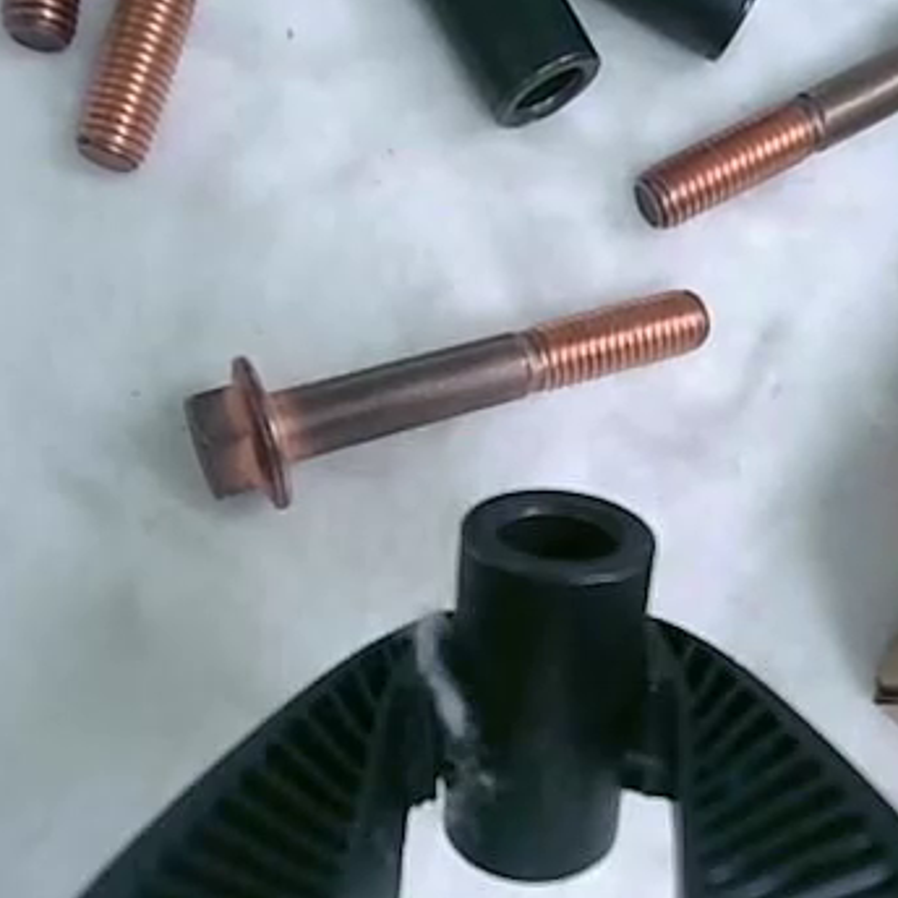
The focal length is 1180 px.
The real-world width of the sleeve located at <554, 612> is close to 0.9 in.
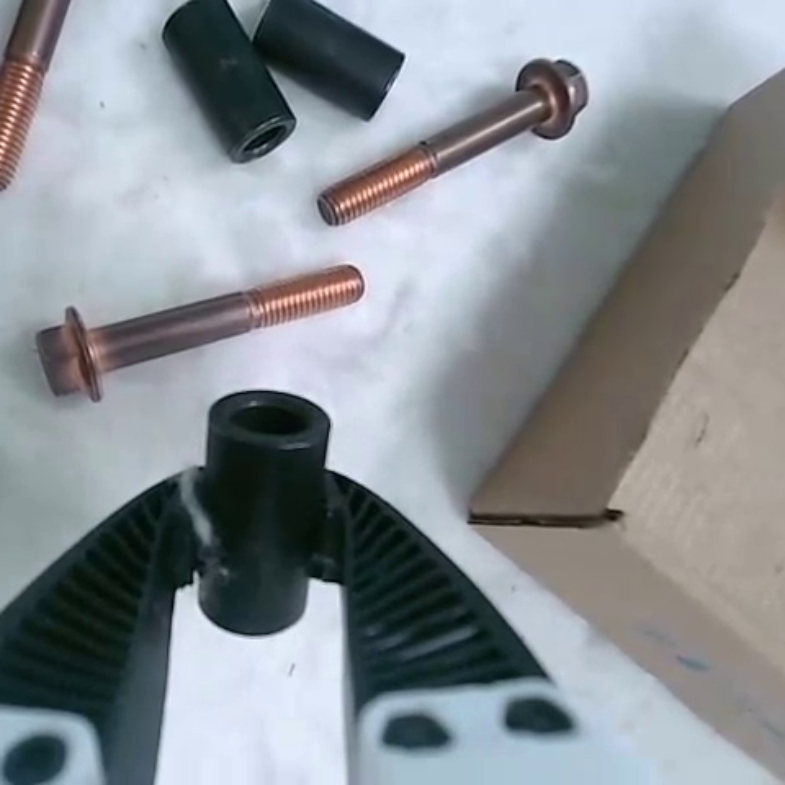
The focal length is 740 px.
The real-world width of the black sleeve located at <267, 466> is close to 0.9 in.
